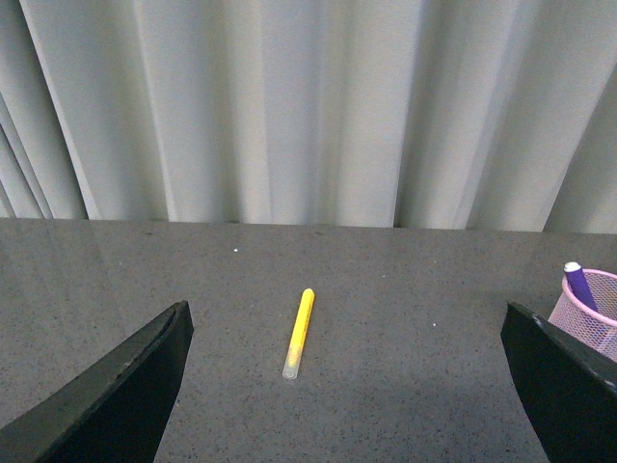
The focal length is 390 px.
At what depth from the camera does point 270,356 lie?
0.423 meters

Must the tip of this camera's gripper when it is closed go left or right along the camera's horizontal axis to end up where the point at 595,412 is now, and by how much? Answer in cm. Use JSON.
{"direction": "right", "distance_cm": 4.5}

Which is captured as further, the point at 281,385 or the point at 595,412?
the point at 281,385

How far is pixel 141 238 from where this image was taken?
615mm

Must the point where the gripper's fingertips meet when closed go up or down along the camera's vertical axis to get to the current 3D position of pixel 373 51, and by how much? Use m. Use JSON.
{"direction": "up", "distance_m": 0.270}

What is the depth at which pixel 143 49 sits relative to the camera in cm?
50.5

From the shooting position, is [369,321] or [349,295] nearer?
[369,321]

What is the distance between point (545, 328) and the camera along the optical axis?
8.6 cm

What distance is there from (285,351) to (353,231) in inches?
11.25

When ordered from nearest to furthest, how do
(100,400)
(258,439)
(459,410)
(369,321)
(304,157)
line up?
(100,400) → (258,439) → (459,410) → (369,321) → (304,157)

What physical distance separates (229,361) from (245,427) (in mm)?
81

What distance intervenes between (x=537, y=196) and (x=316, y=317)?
44.8 cm

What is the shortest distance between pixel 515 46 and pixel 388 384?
1.578 feet

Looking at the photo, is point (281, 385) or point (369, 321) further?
point (369, 321)

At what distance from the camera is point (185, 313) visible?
0.323 feet

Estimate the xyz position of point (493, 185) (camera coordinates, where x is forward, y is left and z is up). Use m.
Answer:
(0.674, -0.325, 0.091)

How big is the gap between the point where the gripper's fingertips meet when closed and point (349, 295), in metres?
0.419

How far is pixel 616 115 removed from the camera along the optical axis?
59.9 cm

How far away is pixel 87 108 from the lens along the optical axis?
55.4 centimetres

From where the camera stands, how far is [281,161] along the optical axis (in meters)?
0.603

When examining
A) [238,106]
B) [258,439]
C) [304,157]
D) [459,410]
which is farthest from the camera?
[304,157]

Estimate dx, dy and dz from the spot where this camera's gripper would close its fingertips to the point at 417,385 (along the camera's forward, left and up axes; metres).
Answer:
(0.297, -0.105, -0.133)

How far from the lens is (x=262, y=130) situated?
1.884 feet

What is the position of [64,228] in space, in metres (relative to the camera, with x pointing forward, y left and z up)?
(0.633, 0.406, 0.015)

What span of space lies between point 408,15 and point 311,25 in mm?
124

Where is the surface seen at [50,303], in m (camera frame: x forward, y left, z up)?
(0.482, 0.327, -0.084)

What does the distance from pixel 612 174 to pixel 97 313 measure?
81.2 cm
